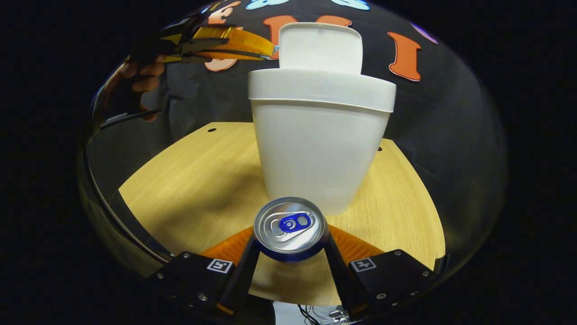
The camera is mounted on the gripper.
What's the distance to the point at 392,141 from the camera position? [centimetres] Approx. 48.2 centimetres
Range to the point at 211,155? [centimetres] Approx. 40.0 centimetres
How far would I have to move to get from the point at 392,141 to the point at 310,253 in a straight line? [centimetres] Approx. 59.9 centimetres
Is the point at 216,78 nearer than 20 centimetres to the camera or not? Nope
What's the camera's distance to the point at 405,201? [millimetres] Approx. 257 millimetres
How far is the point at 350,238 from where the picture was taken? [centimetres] Approx. 10.5 centimetres
